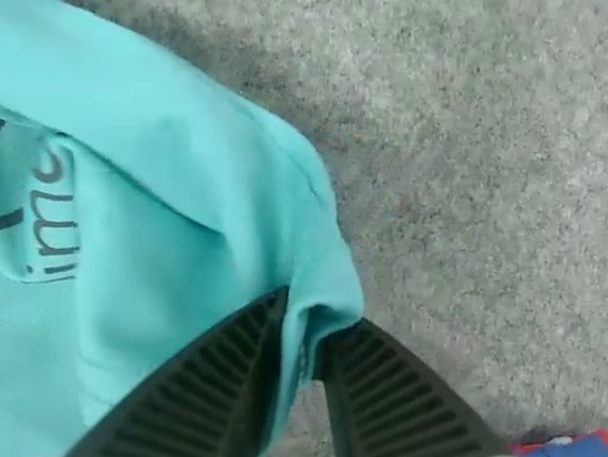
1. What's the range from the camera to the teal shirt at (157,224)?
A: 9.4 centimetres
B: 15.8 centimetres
B
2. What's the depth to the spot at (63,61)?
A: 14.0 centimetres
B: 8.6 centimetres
A
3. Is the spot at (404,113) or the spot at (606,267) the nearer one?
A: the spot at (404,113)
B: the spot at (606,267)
A
